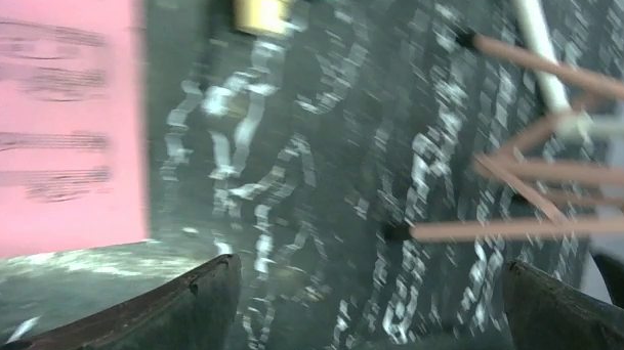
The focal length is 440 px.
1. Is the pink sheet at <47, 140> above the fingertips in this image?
yes
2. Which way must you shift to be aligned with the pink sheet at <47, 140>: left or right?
left
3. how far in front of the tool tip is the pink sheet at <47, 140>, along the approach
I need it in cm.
9.7 cm
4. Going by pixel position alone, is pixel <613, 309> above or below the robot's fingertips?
below
